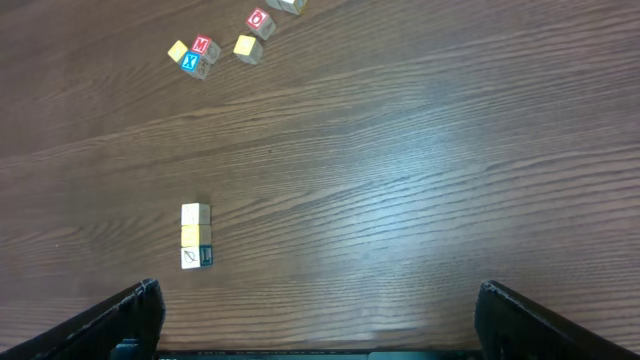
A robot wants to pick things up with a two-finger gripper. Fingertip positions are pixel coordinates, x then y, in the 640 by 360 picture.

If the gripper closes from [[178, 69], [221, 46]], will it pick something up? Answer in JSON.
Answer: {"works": true}

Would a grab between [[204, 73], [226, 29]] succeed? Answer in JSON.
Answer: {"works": false, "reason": "finger_hits_object"}

